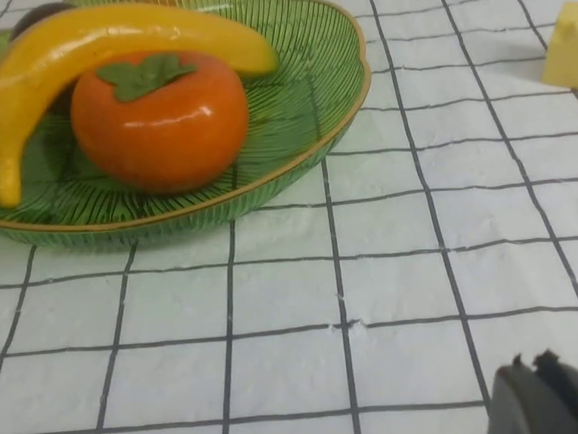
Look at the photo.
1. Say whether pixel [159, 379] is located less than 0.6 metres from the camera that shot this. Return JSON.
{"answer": true}
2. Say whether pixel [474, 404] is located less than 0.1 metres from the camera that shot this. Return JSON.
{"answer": false}
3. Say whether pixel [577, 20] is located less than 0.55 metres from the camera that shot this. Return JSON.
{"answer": true}
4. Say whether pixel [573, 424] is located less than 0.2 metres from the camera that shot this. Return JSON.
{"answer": true}
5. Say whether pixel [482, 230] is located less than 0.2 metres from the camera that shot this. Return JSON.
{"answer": false}
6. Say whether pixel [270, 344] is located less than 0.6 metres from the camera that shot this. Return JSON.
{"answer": true}
